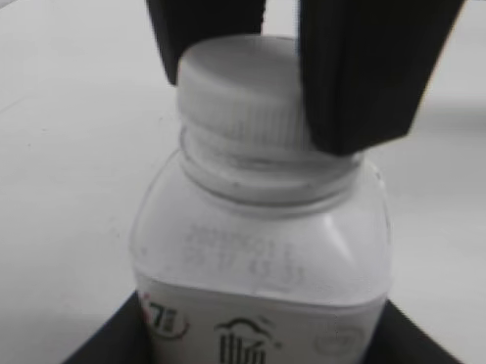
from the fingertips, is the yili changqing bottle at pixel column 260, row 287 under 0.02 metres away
no
